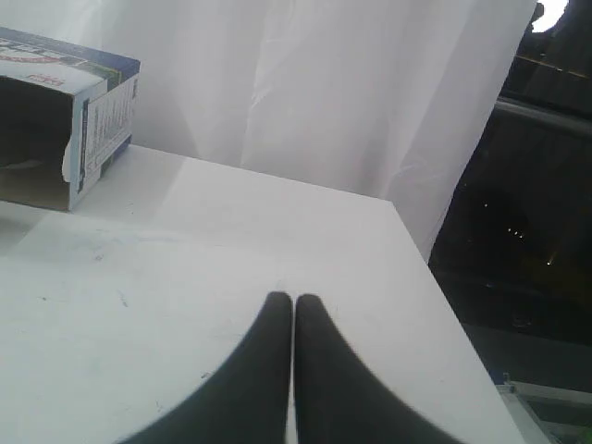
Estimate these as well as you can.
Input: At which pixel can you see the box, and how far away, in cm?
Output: (60,115), 46.4 centimetres
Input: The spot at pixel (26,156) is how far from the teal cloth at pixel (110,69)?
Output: Not found.
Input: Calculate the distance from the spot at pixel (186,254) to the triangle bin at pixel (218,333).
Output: Can't see any triangle bin.
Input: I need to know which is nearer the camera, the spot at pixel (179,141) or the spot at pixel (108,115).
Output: The spot at pixel (108,115).
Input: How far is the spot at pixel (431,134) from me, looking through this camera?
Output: 81.2 centimetres.
